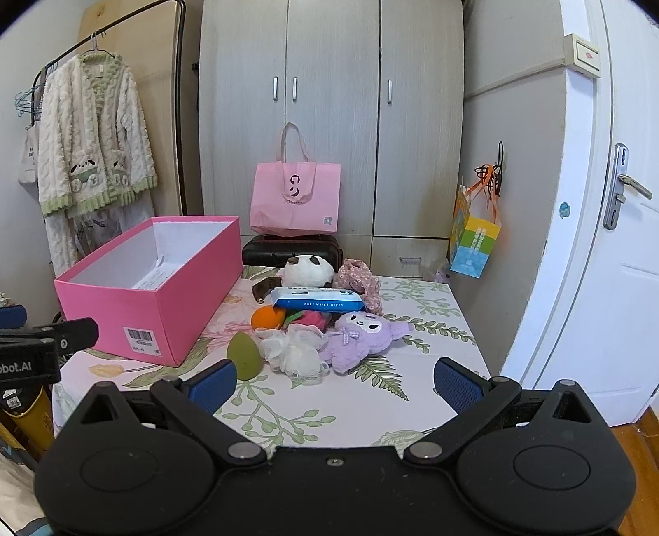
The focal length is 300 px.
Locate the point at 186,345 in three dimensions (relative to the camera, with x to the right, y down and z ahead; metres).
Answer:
(-0.188, 0.069, 0.354)

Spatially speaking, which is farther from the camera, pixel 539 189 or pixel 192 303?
pixel 539 189

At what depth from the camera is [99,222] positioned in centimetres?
116.9

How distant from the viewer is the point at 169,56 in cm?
88.9

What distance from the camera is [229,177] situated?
42.94 inches

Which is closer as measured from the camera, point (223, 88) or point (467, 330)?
point (467, 330)

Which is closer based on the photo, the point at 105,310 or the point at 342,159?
the point at 105,310

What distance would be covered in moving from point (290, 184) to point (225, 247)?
64.3 cm

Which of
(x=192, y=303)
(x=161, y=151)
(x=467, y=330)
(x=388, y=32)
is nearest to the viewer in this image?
(x=192, y=303)

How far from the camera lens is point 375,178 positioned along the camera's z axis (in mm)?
1122

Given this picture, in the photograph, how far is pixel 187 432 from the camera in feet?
0.200

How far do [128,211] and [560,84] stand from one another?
1585mm

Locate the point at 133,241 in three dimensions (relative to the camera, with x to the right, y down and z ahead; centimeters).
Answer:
(-37.1, -9.1, 47.3)

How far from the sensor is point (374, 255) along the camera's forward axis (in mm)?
1275

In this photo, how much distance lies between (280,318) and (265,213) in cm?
74.0

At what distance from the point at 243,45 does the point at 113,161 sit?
664mm

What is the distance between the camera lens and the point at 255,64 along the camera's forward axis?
2.907 feet

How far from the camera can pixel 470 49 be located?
881 mm

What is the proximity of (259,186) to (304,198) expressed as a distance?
173 millimetres

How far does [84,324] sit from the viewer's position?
0.136 metres

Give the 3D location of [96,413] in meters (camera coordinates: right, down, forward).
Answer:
(-0.068, 0.035, 0.062)

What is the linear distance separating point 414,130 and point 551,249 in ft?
2.341

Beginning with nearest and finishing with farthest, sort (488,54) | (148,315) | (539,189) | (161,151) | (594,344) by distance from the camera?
(148,315), (539,189), (594,344), (488,54), (161,151)
